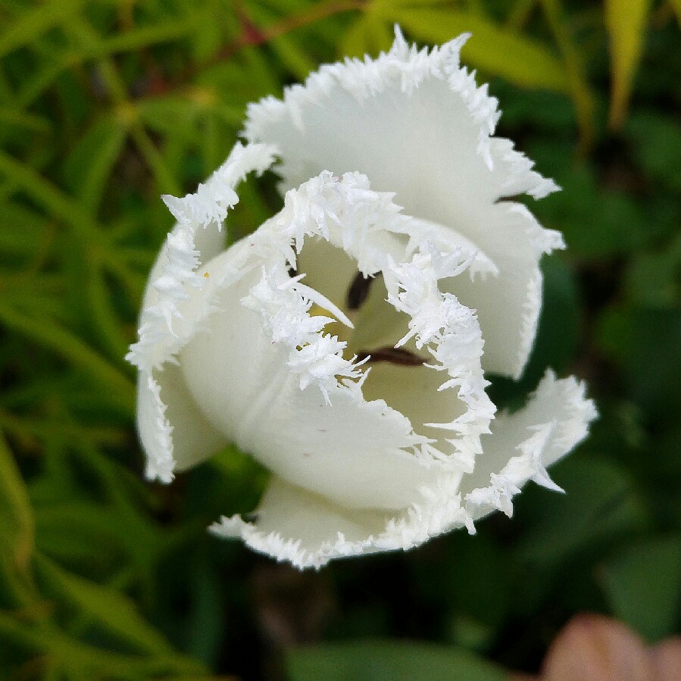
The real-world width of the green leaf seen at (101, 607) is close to 0.007 m.
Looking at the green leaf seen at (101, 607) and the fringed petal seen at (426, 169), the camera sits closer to the fringed petal.
